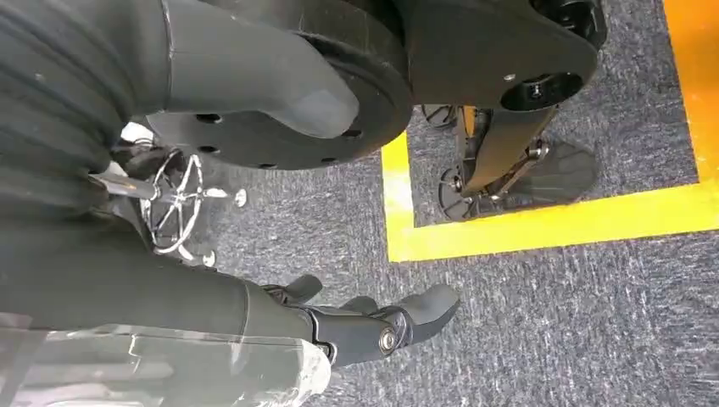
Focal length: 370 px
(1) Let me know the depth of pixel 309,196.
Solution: 0.827 metres
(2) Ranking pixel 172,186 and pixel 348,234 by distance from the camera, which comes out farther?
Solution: Pixel 172,186
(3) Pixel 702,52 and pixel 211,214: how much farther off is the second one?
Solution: 0.552 metres
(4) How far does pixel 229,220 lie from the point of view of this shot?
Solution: 0.978 metres
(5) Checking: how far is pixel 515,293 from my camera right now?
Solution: 0.557 metres
